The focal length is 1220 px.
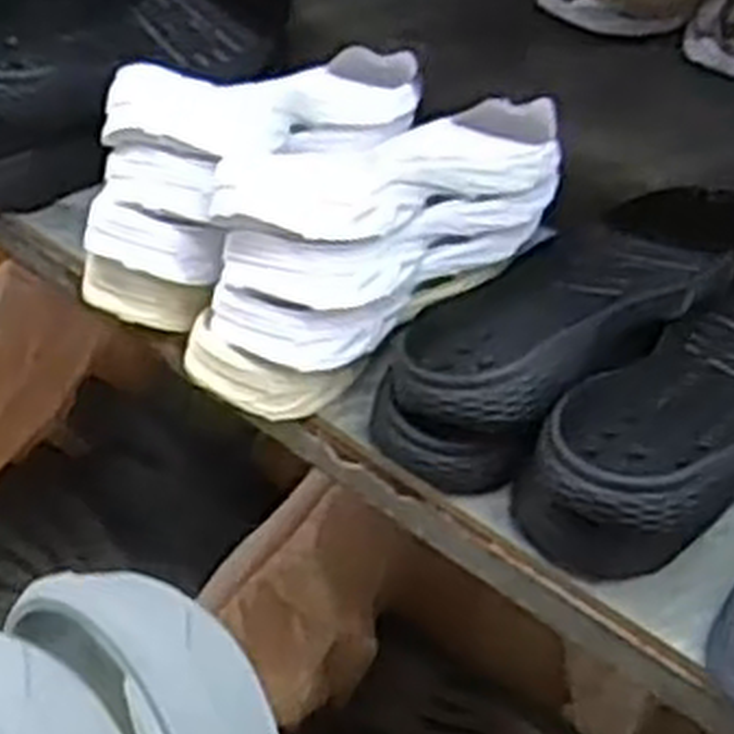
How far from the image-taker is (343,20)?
1.12m

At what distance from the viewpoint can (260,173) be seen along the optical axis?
0.62 metres

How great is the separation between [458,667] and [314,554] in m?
0.27

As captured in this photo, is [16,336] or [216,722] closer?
[216,722]

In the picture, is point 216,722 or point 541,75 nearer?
point 216,722

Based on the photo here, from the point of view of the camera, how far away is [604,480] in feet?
1.84

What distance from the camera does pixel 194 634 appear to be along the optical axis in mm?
281

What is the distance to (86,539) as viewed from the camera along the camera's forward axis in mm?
1319

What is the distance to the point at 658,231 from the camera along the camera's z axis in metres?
0.79

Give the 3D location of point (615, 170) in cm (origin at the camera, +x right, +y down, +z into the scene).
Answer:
(19.5, -15.3, 100.0)

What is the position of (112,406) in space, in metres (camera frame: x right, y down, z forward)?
(-0.297, 0.046, 1.410)

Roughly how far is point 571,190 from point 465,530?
427 millimetres

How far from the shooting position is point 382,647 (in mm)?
1298

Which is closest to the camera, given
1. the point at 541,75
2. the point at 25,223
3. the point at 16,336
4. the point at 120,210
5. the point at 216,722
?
the point at 216,722

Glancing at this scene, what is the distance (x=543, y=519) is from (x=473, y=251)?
188 millimetres

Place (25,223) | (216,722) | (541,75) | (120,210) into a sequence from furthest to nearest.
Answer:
(541,75) → (25,223) → (120,210) → (216,722)

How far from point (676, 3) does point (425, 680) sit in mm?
694

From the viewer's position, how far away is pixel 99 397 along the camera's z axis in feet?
4.78

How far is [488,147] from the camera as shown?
711mm

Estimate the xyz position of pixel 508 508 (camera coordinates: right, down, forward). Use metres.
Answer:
(0.074, 0.075, 0.642)

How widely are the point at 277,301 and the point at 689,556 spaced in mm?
249

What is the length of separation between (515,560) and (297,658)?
20.34 inches
